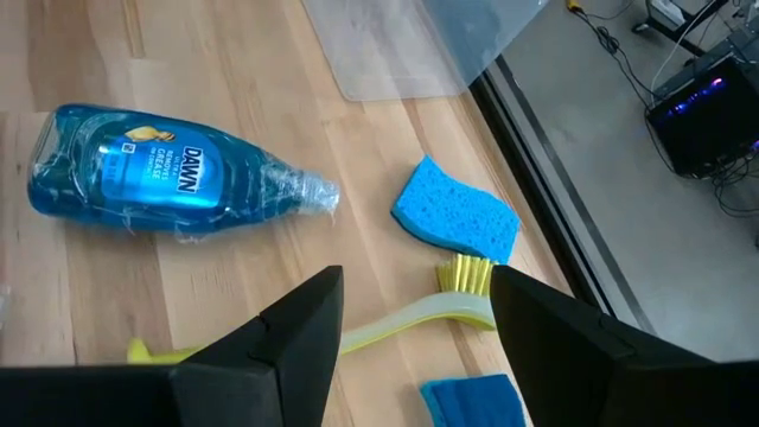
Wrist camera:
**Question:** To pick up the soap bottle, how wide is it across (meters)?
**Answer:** 0.07 m

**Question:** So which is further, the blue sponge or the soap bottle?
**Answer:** The blue sponge

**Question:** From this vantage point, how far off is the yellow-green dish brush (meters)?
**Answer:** 0.26 m

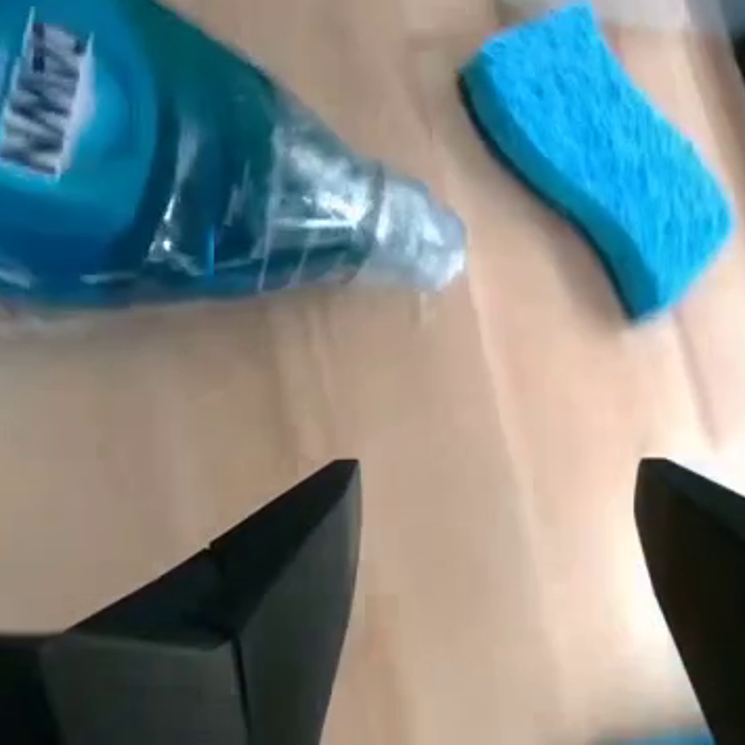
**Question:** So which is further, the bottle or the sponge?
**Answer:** The sponge

